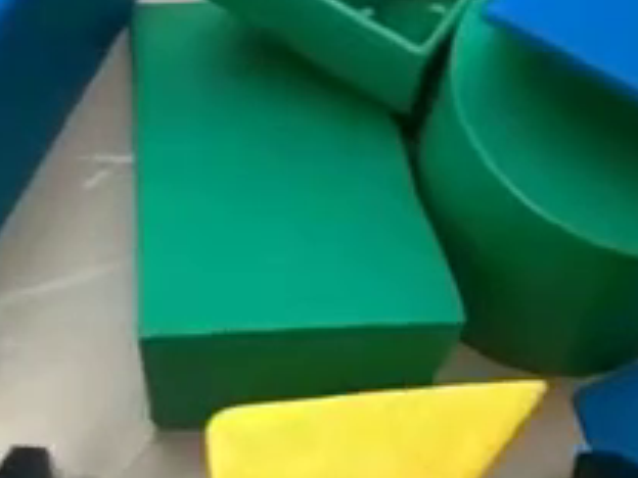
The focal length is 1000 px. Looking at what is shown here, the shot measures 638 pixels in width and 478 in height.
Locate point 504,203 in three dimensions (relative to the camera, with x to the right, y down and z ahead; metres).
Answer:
(0.017, -0.003, 0.096)

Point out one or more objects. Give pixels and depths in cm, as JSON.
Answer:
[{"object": "green block", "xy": [274, 212], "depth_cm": 10.2}]

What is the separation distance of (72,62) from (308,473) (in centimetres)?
6.0

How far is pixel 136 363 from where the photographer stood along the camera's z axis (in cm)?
11.2

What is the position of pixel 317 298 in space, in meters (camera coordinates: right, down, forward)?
(0.000, 0.006, 0.095)

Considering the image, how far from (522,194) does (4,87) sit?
5.4 centimetres

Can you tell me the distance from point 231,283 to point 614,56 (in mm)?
40

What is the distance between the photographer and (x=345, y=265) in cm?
9.9

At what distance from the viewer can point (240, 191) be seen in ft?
0.342

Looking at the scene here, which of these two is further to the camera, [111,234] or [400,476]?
[111,234]

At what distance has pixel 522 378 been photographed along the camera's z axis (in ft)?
0.387

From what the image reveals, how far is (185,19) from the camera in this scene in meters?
0.123

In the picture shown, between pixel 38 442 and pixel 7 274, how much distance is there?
21mm

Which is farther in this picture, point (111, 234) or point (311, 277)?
point (111, 234)

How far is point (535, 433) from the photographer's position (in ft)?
0.372

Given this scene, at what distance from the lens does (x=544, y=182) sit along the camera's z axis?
9.5 centimetres

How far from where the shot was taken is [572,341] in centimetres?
11.0
